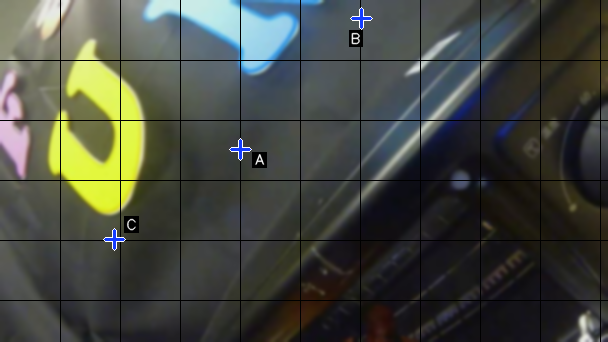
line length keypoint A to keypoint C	14.9 in
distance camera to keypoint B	14.4 in
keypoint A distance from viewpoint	18.4 in
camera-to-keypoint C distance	22.0 in
